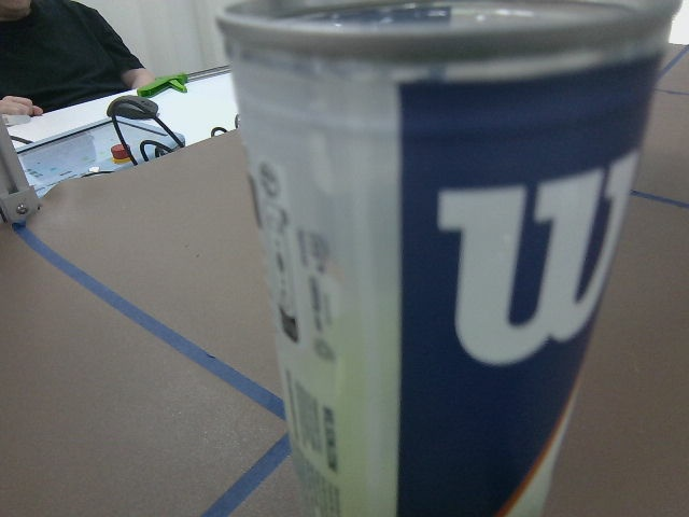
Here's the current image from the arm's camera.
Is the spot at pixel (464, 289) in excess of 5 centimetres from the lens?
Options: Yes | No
Yes

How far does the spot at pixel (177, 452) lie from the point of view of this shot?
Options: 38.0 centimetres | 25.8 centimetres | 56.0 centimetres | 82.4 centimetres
25.8 centimetres

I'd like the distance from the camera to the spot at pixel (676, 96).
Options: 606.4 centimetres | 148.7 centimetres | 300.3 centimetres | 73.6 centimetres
73.6 centimetres

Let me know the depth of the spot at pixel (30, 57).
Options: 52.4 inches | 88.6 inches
52.4 inches

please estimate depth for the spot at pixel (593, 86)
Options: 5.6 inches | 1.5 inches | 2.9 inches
5.6 inches

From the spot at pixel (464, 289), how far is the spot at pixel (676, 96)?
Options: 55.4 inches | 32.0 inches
32.0 inches

